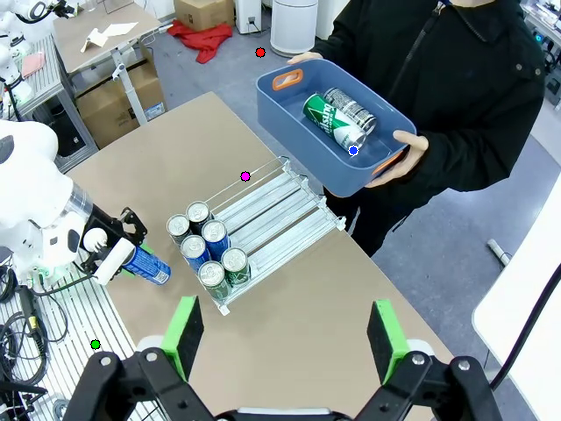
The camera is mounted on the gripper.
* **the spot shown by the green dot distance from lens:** 77.0cm.
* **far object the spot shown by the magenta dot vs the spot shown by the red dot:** The spot shown by the red dot.
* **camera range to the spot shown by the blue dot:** 57.5cm.
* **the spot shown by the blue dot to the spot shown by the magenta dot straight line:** 38.5cm.
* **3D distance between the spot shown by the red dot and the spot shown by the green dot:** 258.7cm.
